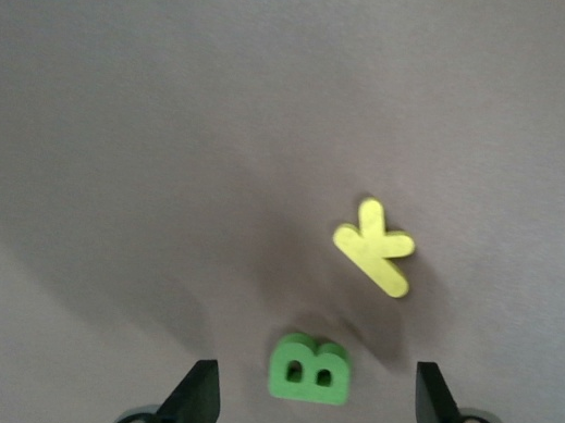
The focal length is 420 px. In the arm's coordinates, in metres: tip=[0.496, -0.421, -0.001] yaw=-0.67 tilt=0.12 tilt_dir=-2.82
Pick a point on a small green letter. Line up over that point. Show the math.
Small green letter: pixel (309, 372)
Spot straight below the gripper: (316, 392)
Gap right in the picture: about -0.002 m
Gap up in the picture: about 0.009 m
Picture right, in the arm's axes = (cos(yaw), sin(yaw)) = (cos(-0.67), sin(-0.67)) = (0.784, -0.621)
Picture up, in the arm's axes = (-sin(yaw), cos(yaw)) = (0.621, 0.784)
Move = gap right * picture right + gap up * picture up = -0.002 * (0.784, -0.621) + 0.009 * (0.621, 0.784) = (0.004, 0.008) m
Target = tip + move = (0.496, -0.421) + (0.004, 0.008) = (0.500, -0.413) m
Length of the move = sqrt(0.004^2 + 0.008^2) = 0.009 m
Lined up before the move (within 0.02 m)? 0.009 < 0.02, so yes
